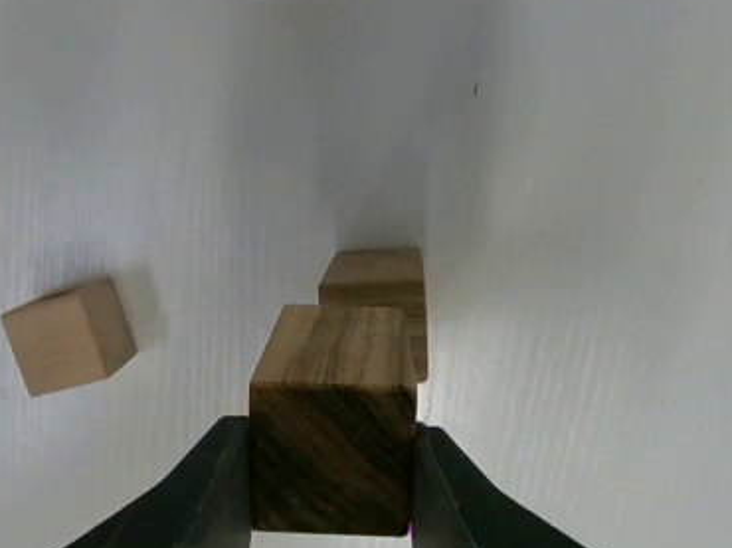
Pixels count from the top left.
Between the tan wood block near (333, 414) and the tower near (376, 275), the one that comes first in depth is the tan wood block.
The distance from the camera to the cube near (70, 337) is twenty-five centimetres.
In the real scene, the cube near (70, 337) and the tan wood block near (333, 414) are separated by fifteen centimetres, point to point.
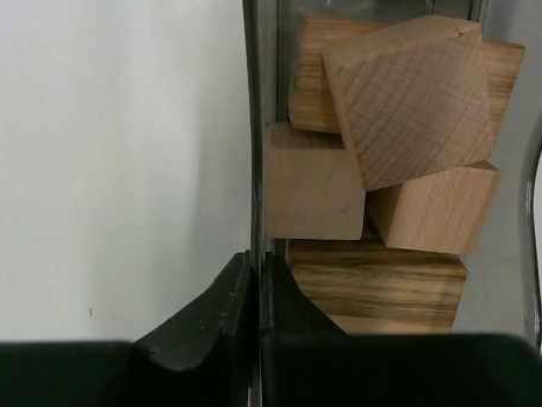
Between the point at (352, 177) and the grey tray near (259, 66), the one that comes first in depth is the point at (352, 177).
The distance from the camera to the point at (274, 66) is fifteen centimetres.
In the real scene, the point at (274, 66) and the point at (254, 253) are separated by seven centimetres, point to point.
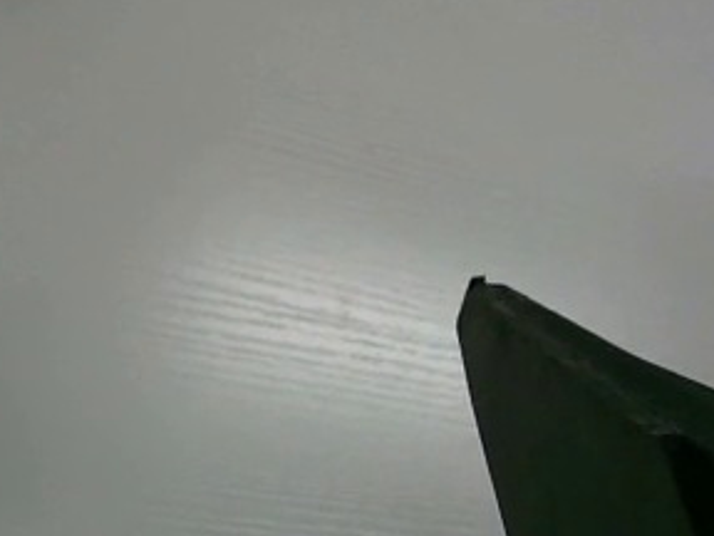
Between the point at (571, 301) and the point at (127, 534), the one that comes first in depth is the point at (127, 534).
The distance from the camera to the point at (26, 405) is thirty-six centimetres.
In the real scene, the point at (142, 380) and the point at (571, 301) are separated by nineteen centimetres, point to point.
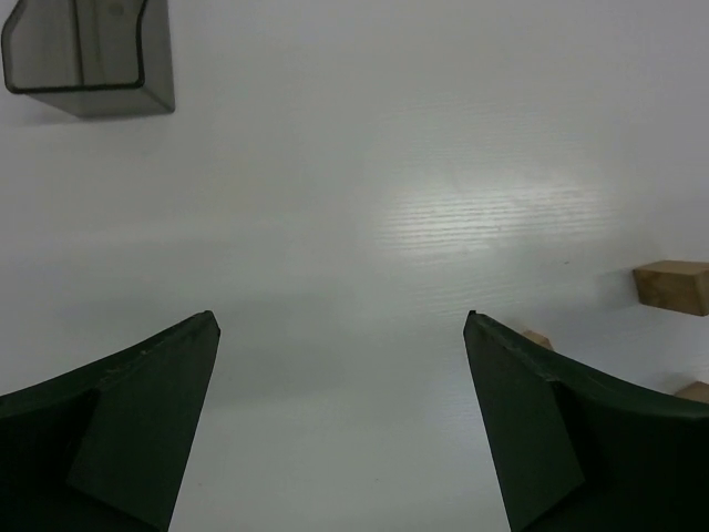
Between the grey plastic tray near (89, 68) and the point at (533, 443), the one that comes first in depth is the point at (533, 443).
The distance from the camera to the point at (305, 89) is thirty-two centimetres.
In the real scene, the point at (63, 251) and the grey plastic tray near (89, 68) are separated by thirteen centimetres, point to point.
